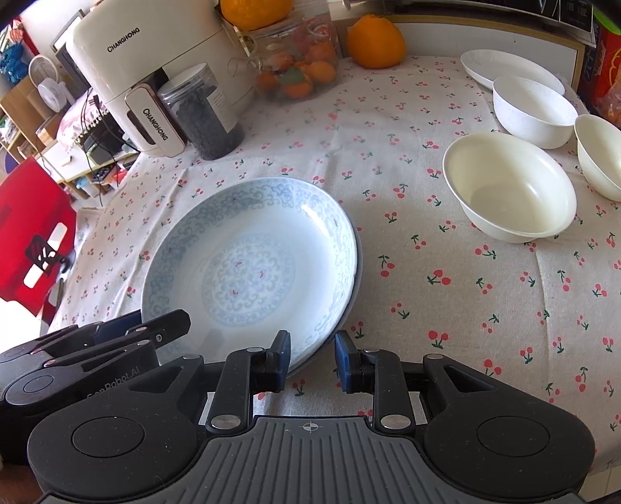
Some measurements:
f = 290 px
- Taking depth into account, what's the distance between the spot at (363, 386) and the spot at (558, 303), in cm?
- 17.8 centimeters
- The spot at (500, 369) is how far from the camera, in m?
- 0.150 meters
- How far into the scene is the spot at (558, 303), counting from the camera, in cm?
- 15.5 centimeters
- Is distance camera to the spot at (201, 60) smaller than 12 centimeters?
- no
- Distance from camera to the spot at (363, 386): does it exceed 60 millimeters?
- yes
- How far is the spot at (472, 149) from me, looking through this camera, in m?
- 0.204 meters
